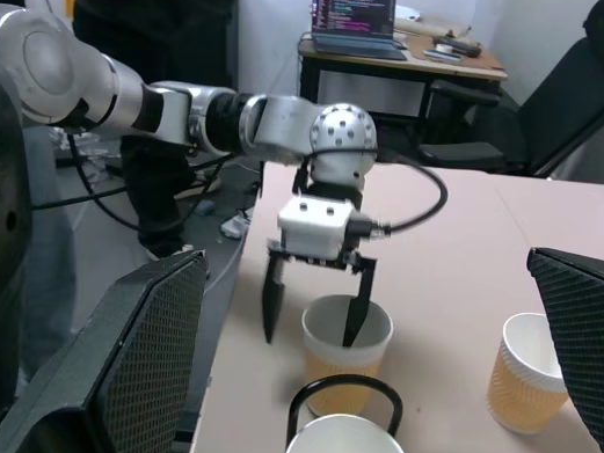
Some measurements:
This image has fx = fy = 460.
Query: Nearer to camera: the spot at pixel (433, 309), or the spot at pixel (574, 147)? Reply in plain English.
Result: For the spot at pixel (433, 309) versus the spot at pixel (574, 147), closer to the camera is the spot at pixel (433, 309).
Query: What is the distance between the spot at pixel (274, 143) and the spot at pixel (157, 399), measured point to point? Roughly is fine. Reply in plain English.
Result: The straight-line distance between the spot at pixel (274, 143) and the spot at pixel (157, 399) is 344 mm.
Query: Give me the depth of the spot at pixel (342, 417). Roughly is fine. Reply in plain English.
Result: Relative to the camera, the spot at pixel (342, 417) sits at a depth of 279 mm.
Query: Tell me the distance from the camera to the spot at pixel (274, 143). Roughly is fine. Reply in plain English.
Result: The estimated depth of the spot at pixel (274, 143) from the camera is 404 mm.
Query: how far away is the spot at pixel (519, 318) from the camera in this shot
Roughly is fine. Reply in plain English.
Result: The spot at pixel (519, 318) lies at roughly 373 mm from the camera.
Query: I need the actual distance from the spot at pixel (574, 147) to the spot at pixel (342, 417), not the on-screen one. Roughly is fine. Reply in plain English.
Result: The distance from the spot at pixel (574, 147) to the spot at pixel (342, 417) is 1140 mm.
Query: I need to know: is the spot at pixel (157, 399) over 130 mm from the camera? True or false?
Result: false
